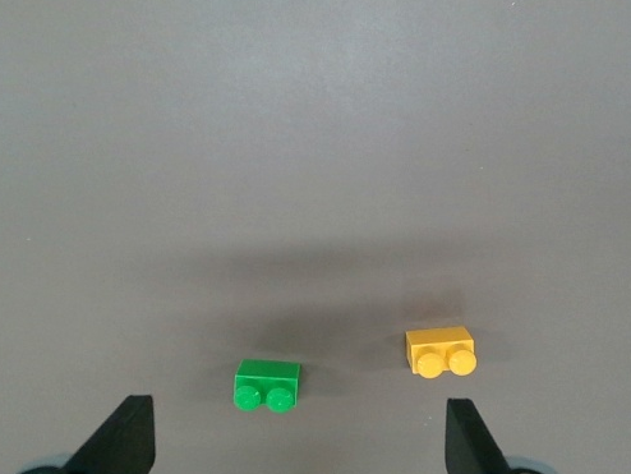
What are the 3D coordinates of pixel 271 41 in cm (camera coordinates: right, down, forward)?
(-4.2, -18.7, 46.8)

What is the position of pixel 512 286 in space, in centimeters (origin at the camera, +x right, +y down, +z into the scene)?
(20.6, 5.2, 51.1)

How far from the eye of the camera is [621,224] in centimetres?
49.4

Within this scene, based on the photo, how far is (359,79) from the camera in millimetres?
473

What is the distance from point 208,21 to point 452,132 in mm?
258

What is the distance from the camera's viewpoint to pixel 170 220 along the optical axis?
0.505 metres

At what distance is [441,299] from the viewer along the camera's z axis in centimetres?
51.5

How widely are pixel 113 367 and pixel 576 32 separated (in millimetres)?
581

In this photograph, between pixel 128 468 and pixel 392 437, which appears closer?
pixel 128 468

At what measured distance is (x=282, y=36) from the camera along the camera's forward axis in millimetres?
467

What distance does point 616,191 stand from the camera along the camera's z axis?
48.7cm

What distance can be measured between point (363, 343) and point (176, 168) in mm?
263

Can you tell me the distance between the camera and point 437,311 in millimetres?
518

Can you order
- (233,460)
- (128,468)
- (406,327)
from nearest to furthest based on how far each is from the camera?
(128,468), (406,327), (233,460)

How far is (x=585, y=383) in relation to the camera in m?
0.531

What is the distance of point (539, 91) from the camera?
470 mm

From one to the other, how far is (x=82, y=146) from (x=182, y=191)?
0.106 m

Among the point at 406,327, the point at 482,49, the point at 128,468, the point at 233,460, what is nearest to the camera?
the point at 128,468

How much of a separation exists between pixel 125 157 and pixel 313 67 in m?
0.206

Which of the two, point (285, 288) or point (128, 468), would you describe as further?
point (285, 288)

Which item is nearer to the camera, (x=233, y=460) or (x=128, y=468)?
(x=128, y=468)

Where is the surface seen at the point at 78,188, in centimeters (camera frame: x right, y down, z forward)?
(-23.7, -4.9, 50.1)

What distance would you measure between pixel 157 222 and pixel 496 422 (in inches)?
16.60
